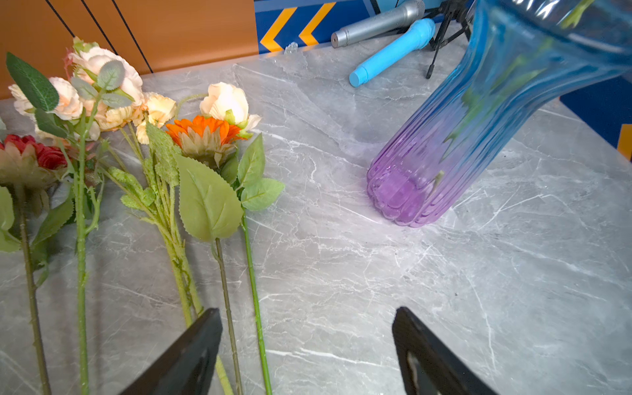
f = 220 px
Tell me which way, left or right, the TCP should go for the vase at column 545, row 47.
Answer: right
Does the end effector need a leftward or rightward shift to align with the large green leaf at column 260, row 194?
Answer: left
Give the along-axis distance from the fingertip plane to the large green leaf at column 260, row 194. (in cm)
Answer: 17.5 centimetres
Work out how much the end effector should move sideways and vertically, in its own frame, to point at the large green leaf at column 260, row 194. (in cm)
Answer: 5.9 centimetres left, then 3.2 centimetres down
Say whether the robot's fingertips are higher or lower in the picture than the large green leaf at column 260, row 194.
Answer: lower
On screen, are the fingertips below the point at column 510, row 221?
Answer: yes
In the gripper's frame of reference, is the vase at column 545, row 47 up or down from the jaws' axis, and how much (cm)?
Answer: 10.0 centimetres up
